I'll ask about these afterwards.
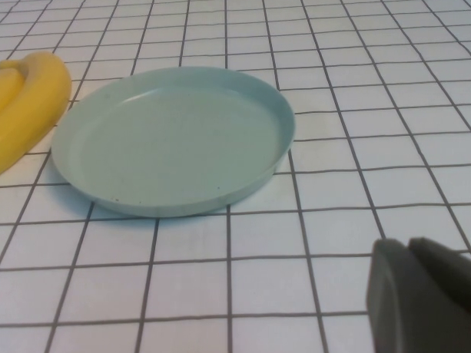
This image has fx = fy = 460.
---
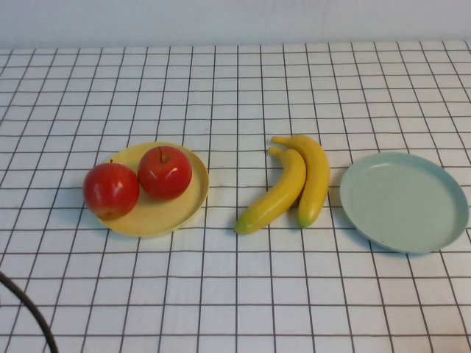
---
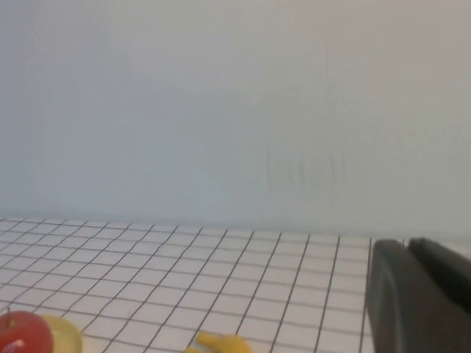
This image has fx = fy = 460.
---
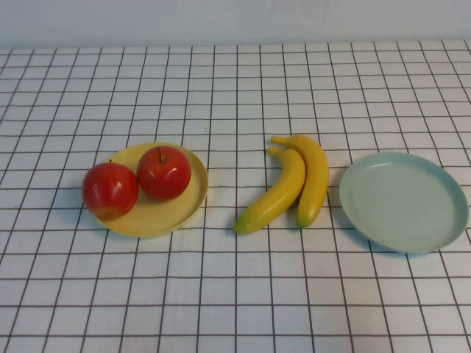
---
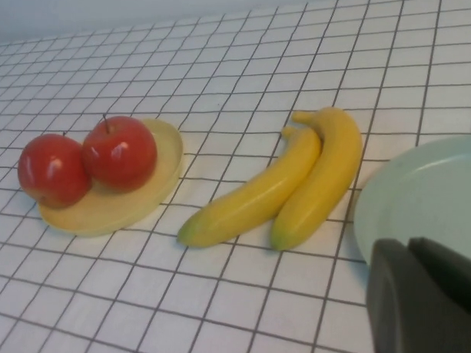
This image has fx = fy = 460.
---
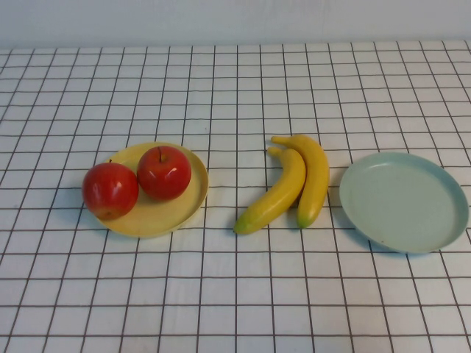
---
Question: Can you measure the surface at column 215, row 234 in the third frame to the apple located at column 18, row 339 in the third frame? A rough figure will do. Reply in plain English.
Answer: The actual distance between the surface at column 215, row 234 in the third frame and the apple located at column 18, row 339 in the third frame is close to 0.42 m.

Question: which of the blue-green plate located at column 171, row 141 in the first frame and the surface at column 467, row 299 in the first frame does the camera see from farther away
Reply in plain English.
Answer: Out of the blue-green plate located at column 171, row 141 in the first frame and the surface at column 467, row 299 in the first frame, the one further from the camera is the blue-green plate located at column 171, row 141 in the first frame.

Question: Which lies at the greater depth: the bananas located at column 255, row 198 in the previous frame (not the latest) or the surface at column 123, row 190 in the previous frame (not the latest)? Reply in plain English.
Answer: Of the two, the bananas located at column 255, row 198 in the previous frame (not the latest) and the surface at column 123, row 190 in the previous frame (not the latest), the farther is the surface at column 123, row 190 in the previous frame (not the latest).

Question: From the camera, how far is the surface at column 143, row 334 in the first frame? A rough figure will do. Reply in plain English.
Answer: The surface at column 143, row 334 in the first frame has a depth from the camera of 0.26 m.

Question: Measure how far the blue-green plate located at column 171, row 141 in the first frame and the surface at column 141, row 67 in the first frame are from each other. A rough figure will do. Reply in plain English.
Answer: The real-world distance between the blue-green plate located at column 171, row 141 in the first frame and the surface at column 141, row 67 in the first frame is approximately 0.17 m.

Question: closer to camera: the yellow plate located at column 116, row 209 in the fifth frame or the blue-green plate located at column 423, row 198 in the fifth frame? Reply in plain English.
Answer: Checking the yellow plate located at column 116, row 209 in the fifth frame against the blue-green plate located at column 423, row 198 in the fifth frame, the one with less depth is the blue-green plate.

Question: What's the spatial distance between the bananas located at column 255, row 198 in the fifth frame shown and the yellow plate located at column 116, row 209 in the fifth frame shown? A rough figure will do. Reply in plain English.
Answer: The distance separating the bananas located at column 255, row 198 in the fifth frame shown and the yellow plate located at column 116, row 209 in the fifth frame shown is roughly 0.18 m.

